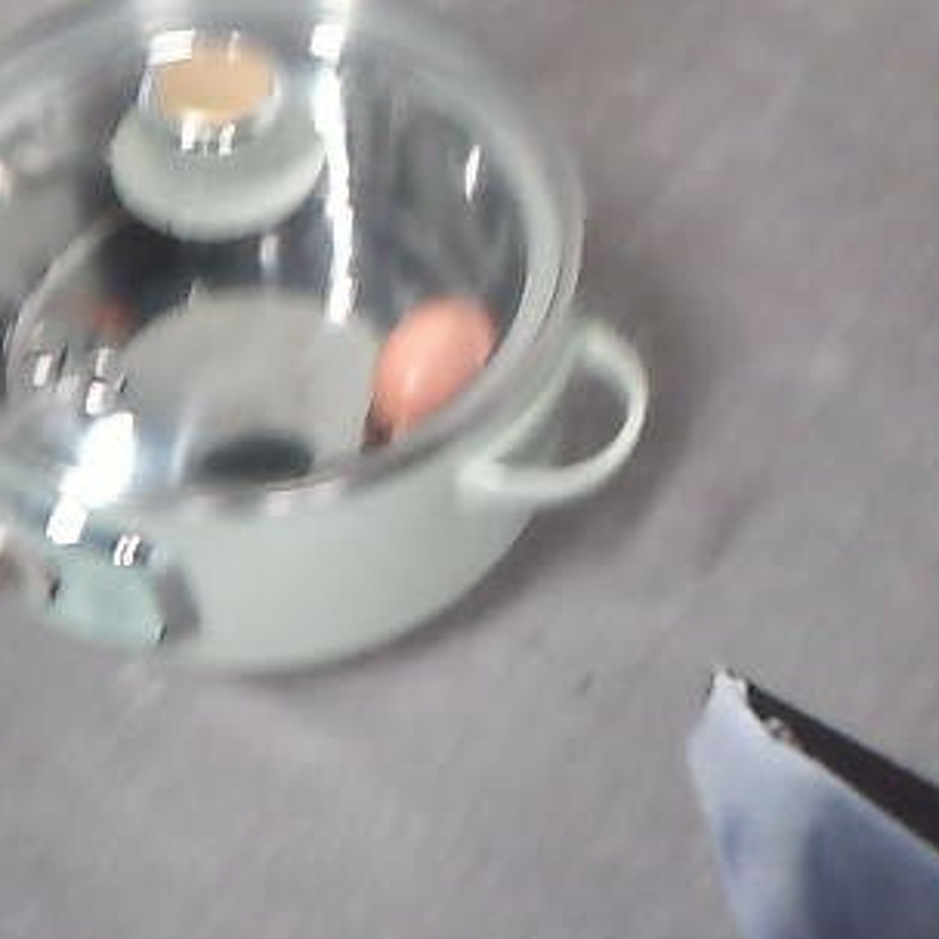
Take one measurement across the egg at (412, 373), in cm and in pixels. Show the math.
Physical size: about 5.8 cm
Endpoints: (371, 415), (481, 306)
Size in pixels = sqrt((481 - 371)^2 + (415 - 306)^2) = 155 px
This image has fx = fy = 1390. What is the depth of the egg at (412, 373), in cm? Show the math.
Distance = focal length * physical size / size in pixels = 1390 * 5.8 / 155 = 52.0 cm
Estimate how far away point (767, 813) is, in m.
0.117
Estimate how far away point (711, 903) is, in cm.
47.2
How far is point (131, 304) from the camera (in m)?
0.596
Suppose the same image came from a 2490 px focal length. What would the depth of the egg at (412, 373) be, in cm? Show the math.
Distance = focal length * physical size / size in pixels = 2490 * 5.8 / 155 = 93.2 cm
